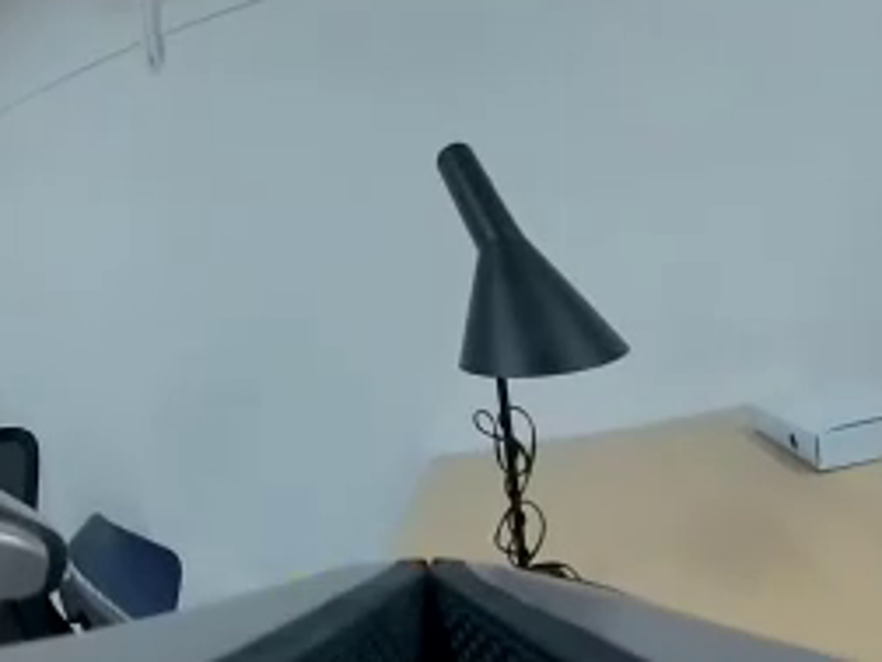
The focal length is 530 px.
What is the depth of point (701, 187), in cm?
125.4
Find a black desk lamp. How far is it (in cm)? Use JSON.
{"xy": [533, 327], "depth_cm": 41.8}
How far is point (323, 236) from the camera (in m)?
1.388
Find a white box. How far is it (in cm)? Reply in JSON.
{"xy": [824, 429], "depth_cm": 70.7}
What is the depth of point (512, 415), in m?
1.311
